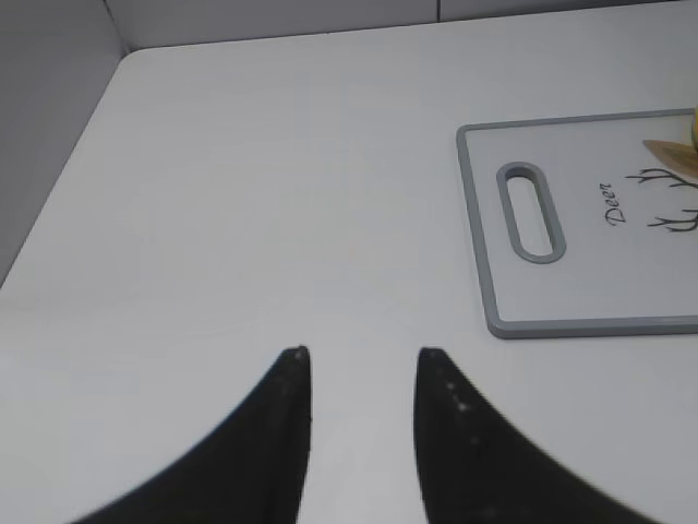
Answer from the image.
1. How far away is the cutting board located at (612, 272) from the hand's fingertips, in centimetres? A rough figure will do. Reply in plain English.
The cutting board located at (612, 272) sits 33 centimetres from the gripper's fingertips.
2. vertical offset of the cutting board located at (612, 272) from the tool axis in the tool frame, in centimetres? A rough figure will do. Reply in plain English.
The up/down offset of the cutting board located at (612, 272) from the tool axis, in the gripper's own frame, is 8 centimetres down.
